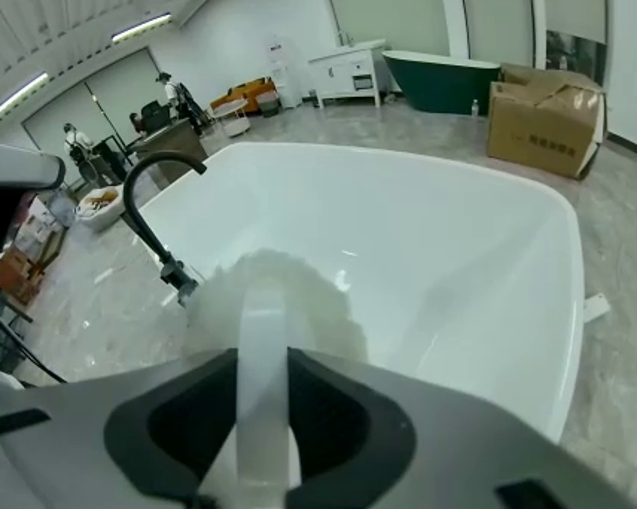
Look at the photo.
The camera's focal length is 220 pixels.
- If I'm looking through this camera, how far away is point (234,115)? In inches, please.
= 146.2
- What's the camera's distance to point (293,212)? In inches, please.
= 44.0
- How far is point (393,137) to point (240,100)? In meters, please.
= 3.071
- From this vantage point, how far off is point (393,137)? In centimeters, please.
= 199.7
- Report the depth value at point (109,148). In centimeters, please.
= 319.7
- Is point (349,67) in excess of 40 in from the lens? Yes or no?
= yes
